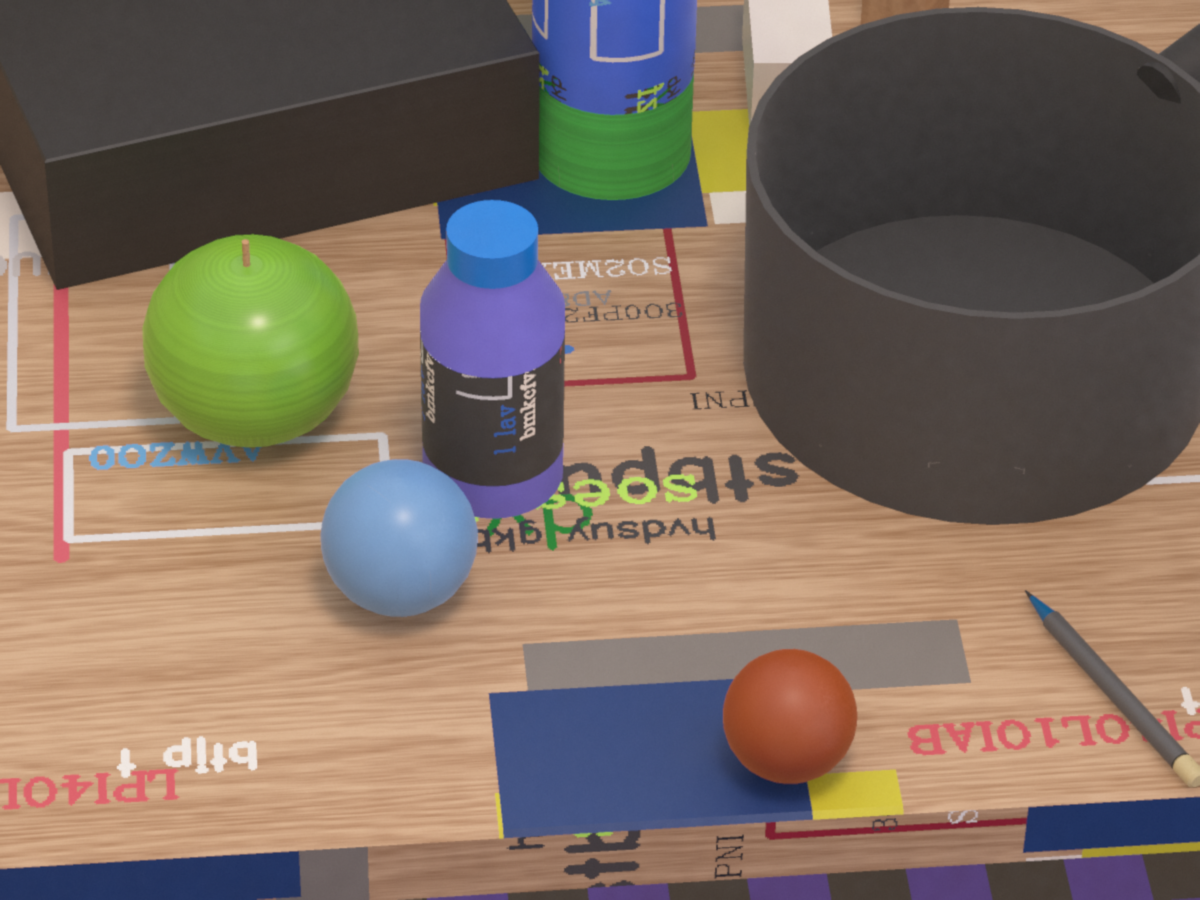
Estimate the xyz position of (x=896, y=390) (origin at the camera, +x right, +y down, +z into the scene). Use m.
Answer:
(0.099, -0.020, 1.410)

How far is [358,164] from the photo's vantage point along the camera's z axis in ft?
5.050

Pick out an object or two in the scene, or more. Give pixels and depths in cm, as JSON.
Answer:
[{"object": "bottle", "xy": [494, 363], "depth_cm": 139.4}, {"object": "ball", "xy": [790, 716], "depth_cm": 132.3}]

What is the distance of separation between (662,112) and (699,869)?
1.061 ft

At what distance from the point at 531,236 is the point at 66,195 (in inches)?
8.01

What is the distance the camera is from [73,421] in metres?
1.474

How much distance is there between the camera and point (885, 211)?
1551 mm

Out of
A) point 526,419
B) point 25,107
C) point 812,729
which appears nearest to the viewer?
point 812,729

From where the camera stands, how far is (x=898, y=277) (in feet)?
5.027

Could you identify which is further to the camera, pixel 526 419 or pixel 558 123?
pixel 558 123

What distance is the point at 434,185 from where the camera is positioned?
61.39 inches

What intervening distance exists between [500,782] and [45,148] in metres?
0.302

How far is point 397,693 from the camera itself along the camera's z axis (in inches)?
54.30

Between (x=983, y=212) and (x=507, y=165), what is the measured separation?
0.177 metres

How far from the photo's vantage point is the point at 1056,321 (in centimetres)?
137.9

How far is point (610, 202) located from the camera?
156.8 centimetres

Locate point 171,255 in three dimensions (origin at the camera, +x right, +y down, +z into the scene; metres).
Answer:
(-0.155, -0.071, 1.534)

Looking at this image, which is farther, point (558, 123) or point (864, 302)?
point (558, 123)
